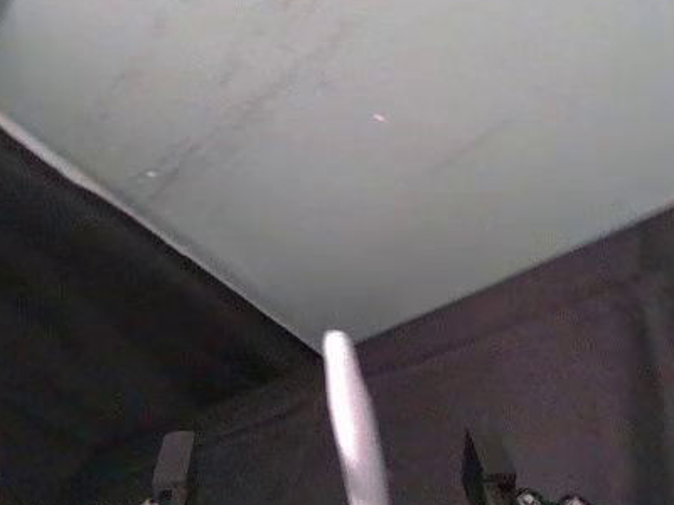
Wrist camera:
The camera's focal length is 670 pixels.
Estimate the distance from the camera to pixel (417, 431). In centimetres, please. A rough figure will do.
Its depth is about 42cm.
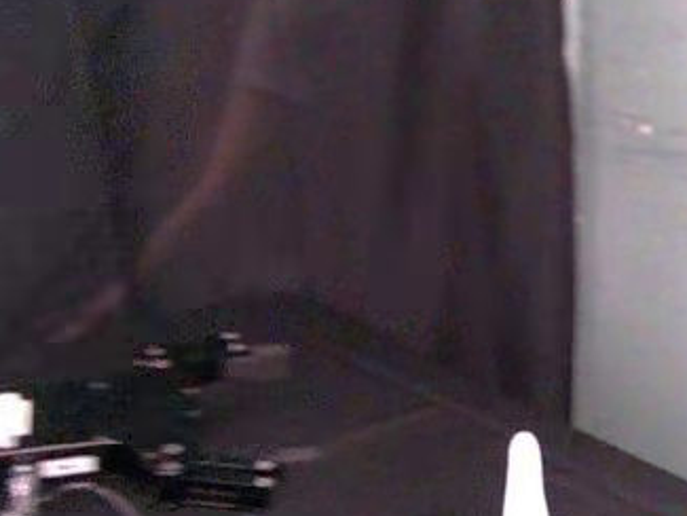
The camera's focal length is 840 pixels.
Estimate the distance from the camera to pixel (72, 311). In centimetres, please. A rough figure will do.
Its depth is about 88cm.
